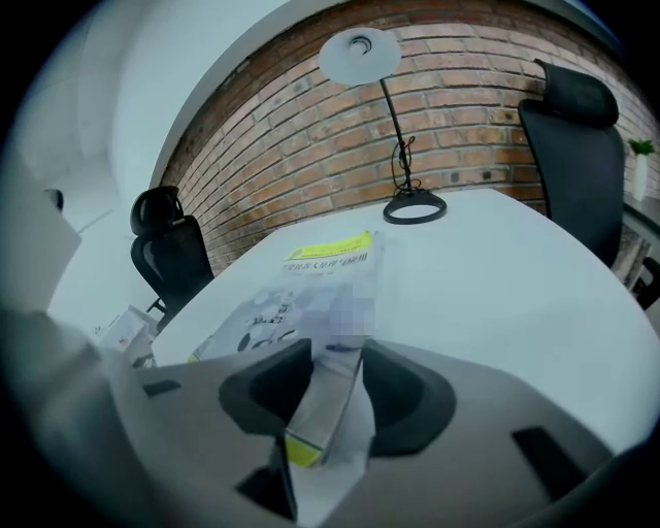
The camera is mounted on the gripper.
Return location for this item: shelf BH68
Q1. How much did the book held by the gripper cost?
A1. Can't tell from the photo.

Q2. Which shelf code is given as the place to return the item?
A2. The item should be returned to shelf BH68.

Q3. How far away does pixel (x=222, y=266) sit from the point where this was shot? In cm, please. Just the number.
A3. 106.8

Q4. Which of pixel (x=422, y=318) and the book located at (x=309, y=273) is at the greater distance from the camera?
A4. book located at (x=309, y=273)

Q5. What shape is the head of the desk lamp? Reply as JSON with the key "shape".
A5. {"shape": "round"}

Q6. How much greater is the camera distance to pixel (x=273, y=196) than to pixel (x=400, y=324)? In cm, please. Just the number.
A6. 46.2

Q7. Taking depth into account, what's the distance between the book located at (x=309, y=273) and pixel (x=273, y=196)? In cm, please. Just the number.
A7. 52.3

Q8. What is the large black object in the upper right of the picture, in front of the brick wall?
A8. It is an office chair with a headrest.

